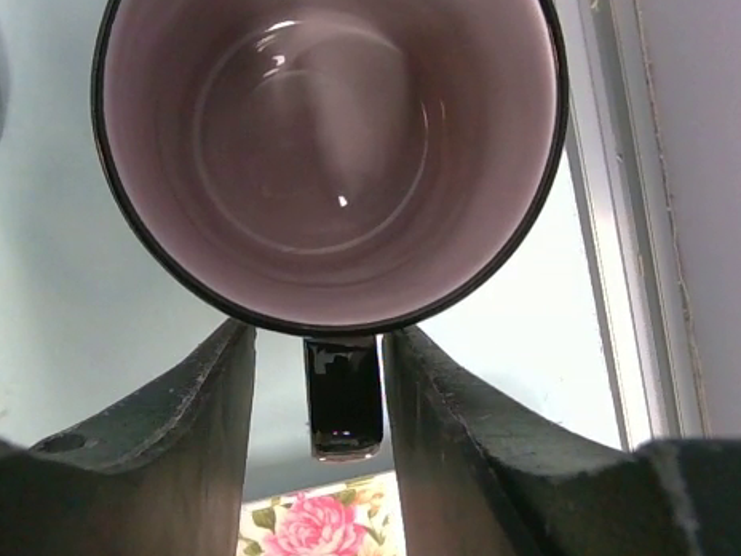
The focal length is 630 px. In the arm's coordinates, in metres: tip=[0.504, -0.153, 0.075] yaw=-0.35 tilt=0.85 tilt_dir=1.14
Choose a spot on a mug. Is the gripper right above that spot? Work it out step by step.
Mug: pixel (332, 77)
Where the gripper would land: (317, 328)
Gap right in the image: about 0.003 m
Gap up in the image: about 0.058 m
Image right, in the arm's axes = (cos(yaw), sin(yaw)) = (cos(-0.35), sin(-0.35)) = (0.939, -0.343)
Image up, in the arm's axes = (-sin(yaw), cos(yaw)) = (0.343, 0.939)
Move = gap right * image right + gap up * image up = 0.003 * (0.939, -0.343) + 0.058 * (0.343, 0.939) = (0.023, 0.053) m
Goal = tip + move = (0.504, -0.153) + (0.023, 0.053) = (0.527, -0.100) m
Length of the move = sqrt(0.023^2 + 0.053^2) = 0.058 m
Lined up (within 0.02 m)? 0.058 >= 0.02, so no
